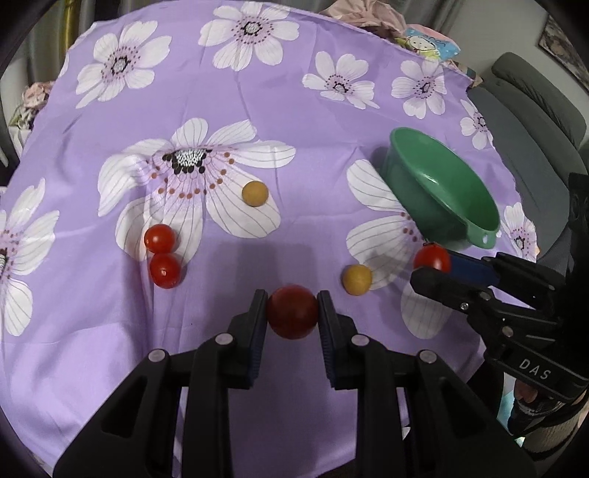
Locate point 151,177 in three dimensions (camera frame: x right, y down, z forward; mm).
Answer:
(-140, -62, 182)

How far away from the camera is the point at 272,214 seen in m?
0.225

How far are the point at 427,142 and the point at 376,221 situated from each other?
206 millimetres

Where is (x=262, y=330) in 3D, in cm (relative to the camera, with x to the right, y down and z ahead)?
(-1.4, 4.0, 9.3)

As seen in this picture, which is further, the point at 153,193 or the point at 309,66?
the point at 309,66

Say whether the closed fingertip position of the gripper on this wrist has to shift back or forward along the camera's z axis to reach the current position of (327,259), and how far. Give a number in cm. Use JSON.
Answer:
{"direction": "forward", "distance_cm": 7.9}

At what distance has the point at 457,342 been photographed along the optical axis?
163 mm

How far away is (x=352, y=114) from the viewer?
1.360ft

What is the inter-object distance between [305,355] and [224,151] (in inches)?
8.13

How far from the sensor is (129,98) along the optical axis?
0.284m

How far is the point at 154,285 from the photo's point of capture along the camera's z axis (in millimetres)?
152

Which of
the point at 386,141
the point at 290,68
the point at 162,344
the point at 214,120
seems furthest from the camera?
the point at 290,68

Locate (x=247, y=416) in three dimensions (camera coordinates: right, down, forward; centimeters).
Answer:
(-3.3, 12.0, 11.7)

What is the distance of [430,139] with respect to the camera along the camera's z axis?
0.300m

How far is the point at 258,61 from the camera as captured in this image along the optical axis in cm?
40.9

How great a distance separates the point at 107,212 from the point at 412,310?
0.310 meters

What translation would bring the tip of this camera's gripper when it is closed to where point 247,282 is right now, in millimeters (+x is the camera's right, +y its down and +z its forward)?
(-39, -1, 48)

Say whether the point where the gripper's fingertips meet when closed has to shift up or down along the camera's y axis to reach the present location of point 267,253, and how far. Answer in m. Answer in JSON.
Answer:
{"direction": "up", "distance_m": 0.024}

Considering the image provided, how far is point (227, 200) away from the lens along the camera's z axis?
0.218 meters

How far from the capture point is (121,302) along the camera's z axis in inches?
4.43

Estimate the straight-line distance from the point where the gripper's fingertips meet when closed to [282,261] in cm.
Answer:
7.0

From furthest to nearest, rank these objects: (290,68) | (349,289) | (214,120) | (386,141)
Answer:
1. (290,68)
2. (386,141)
3. (214,120)
4. (349,289)

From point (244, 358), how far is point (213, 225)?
15.4 cm

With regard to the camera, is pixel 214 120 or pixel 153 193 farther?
pixel 214 120

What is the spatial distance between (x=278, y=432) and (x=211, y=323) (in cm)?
9.5

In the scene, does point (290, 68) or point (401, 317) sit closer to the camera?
point (401, 317)
